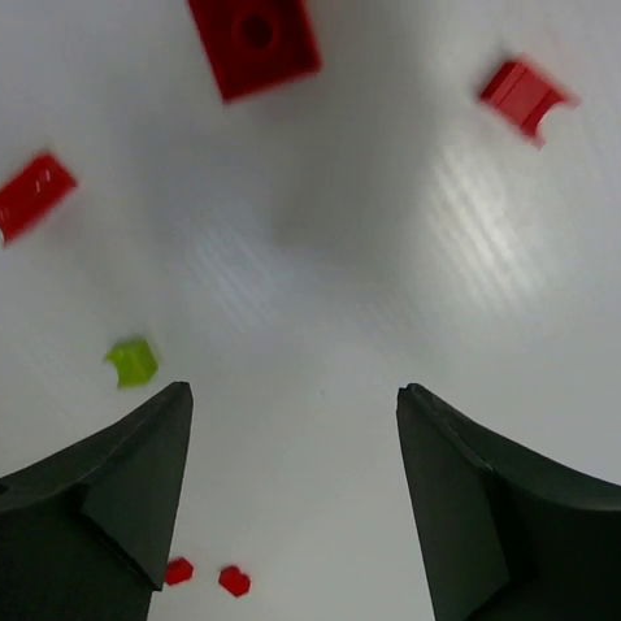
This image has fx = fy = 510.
### In a photo editor, should I drag the red lego seen at <260, 46> left or right to bring it horizontally closer to the small yellow-green lego seen at <133, 357>?
left

### To get the small yellow-green lego seen at <133, 357> sliding toward the red lego seen at <260, 46>, which side of it do I hit, right or left, camera view?
left

### Under the rule 'ignore the small yellow-green lego seen at <133, 357> unless it is the farther of it and the red lego seen at <260, 46> from the lens', is the small yellow-green lego seen at <133, 357> ignored?
no

### If you moved straight from the lens to each object at the same pace, which trip, to the red lego seen at <260, 46> or the small yellow-green lego seen at <133, 357>, would be slower?
the small yellow-green lego

